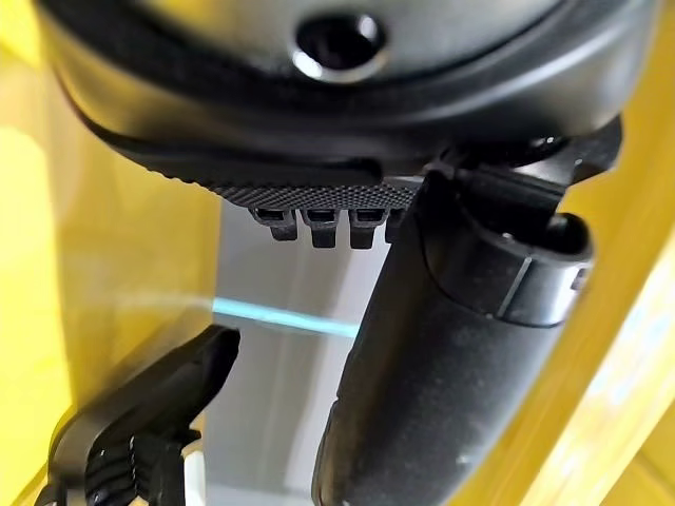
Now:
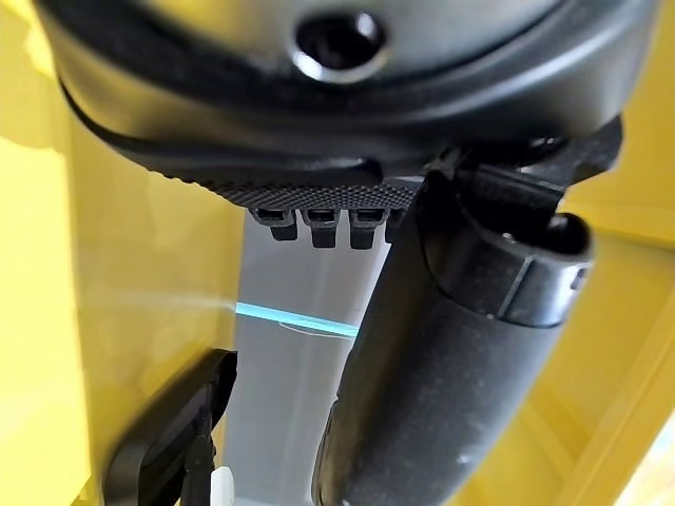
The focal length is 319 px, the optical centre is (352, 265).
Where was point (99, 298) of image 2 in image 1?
[89, 315]
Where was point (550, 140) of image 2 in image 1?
on the gripper
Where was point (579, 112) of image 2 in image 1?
on the gripper
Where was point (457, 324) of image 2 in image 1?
on the gripper
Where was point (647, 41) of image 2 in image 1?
on the gripper
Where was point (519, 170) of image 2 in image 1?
on the gripper
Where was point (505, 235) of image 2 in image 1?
on the gripper
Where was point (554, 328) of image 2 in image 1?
on the gripper
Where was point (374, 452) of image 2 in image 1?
on the gripper
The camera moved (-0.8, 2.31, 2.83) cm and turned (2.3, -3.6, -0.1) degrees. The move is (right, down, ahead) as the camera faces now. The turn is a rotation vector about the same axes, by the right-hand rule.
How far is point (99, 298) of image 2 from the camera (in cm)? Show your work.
Match in image 1: (89, 315)
Lens distortion: small
Without the rotation = (89, 315) rotated by (-2.3, 3.6, 0.1) degrees = (119, 325)
Shift in y = 325 − 298 = 27 px
Pixels from centre = 325 − 265 = 60 px
Depth = (focal length × move down − pixels from centre × move ahead) / shift = (319 × 2.31 − 60 × 2.83) / 27 = (736.89 − 169.8) / 27 = 567.09 / 27 = 21.0 cm
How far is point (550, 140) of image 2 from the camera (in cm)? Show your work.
Match in image 1: it moves with the camera, so can't triangulate
Estimated depth ≈ 5.5 cm
